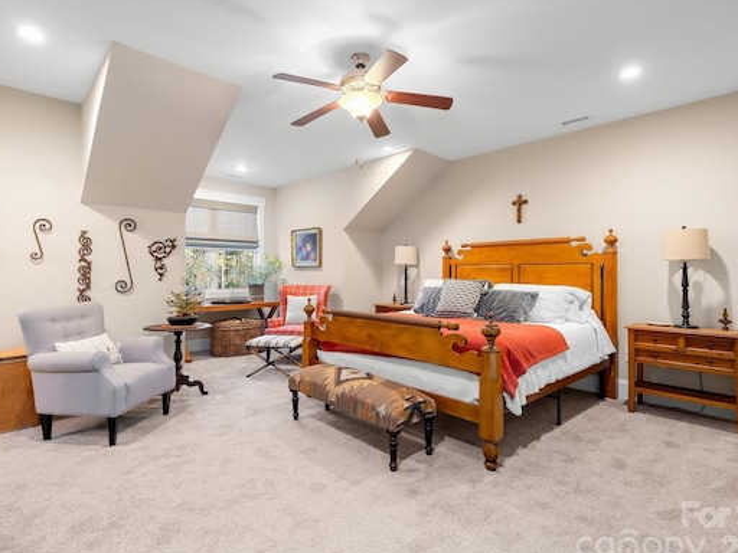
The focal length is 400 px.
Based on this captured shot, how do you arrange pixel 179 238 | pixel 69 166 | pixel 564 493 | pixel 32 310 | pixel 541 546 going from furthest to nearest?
pixel 179 238 > pixel 69 166 > pixel 32 310 > pixel 564 493 > pixel 541 546

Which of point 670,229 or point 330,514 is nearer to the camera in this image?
point 330,514

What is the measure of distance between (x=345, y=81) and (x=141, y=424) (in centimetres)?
292

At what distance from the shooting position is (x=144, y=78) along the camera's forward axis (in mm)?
2895

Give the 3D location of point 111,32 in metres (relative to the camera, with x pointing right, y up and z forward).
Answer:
(-1.60, 1.52, 2.50)

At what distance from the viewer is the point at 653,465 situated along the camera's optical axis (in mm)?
2460

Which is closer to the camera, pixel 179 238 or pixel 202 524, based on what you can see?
pixel 202 524

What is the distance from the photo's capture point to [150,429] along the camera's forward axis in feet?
9.79

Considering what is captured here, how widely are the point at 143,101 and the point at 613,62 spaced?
346cm

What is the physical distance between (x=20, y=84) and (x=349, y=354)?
11.2 ft

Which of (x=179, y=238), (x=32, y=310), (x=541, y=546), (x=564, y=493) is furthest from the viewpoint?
(x=179, y=238)

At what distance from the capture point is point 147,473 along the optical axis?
92.4 inches

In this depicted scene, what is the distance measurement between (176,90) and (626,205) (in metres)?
4.09

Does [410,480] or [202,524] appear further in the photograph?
[410,480]

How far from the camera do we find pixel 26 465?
244cm

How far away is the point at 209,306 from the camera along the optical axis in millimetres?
5349

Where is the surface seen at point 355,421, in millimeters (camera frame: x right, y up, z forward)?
(-109, -1142, 3143)

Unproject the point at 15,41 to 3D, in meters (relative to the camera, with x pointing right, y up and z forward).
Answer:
(-2.28, 1.52, 2.59)

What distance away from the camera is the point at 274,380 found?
4325mm

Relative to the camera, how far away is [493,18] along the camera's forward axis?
234 cm

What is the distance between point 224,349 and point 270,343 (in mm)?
1344

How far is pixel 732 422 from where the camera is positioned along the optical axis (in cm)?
319

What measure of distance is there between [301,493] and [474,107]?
332 centimetres
